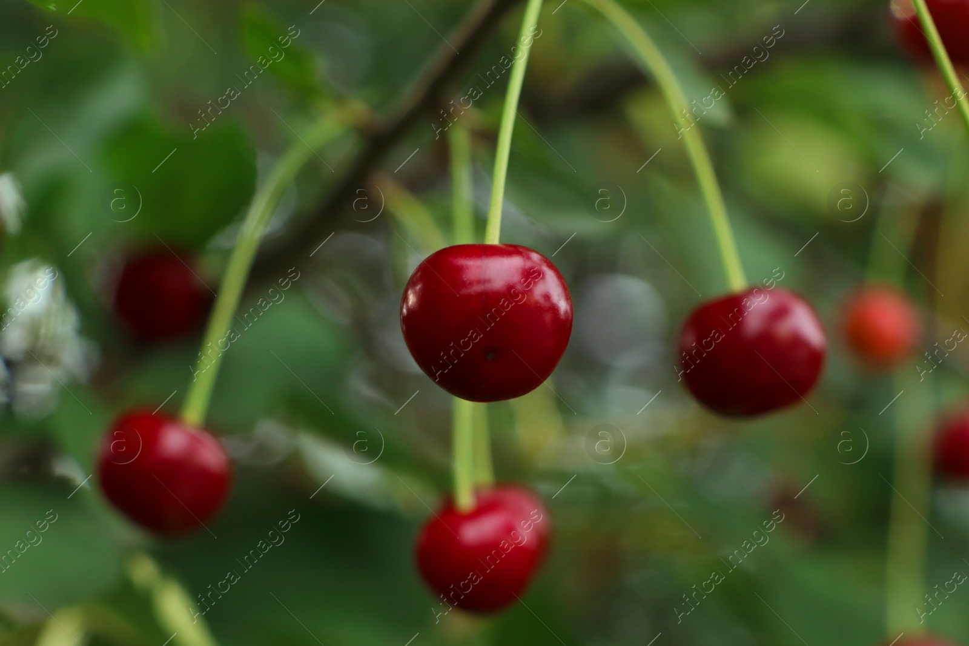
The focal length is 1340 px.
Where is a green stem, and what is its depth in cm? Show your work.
Location: (245, 261)
Edges: (181, 418), (329, 115)
Size in the image = sqrt((329 - 181)^2 + (418 - 115)^2) = 337 px
Physical size: about 5.2 cm
Distance from the camera = focal length * physical size / size in the image = 1340 * 5.2 / 337 = 20.7 cm
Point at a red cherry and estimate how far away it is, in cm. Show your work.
Location: (487, 319)
Edges: (400, 310), (571, 327)
Size in the image = sqrt((571 - 400)^2 + (327 - 310)^2) = 172 px
Physical size: about 2.0 cm
Distance from the camera = focal length * physical size / size in the image = 1340 * 2.0 / 172 = 15.6 cm
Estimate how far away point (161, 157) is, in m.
0.222
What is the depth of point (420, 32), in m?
0.307
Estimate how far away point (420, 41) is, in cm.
30.3
